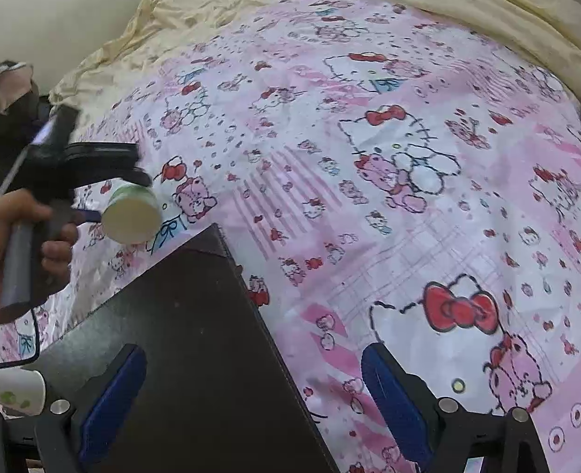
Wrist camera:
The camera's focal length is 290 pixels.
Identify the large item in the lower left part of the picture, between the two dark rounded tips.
It is a dark, flat, board-like panel with straight edges.
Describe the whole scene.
A dark flat panel lies on a rumpled pink and white patterned fabric, with two dark gripper tips reaching in from the bottom edge. At the left is a blurry black device next to a pale round object with some green on it. Plain beige fabric shows along the top.
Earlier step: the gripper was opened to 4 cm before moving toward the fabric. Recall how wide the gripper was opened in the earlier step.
4 cm
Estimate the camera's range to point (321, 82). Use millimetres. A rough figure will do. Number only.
350
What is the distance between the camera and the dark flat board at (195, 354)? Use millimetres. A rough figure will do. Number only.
224
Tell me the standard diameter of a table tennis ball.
A standard table tennis ball is 40 millimetres in diameter.
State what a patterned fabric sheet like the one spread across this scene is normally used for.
Covering a bed
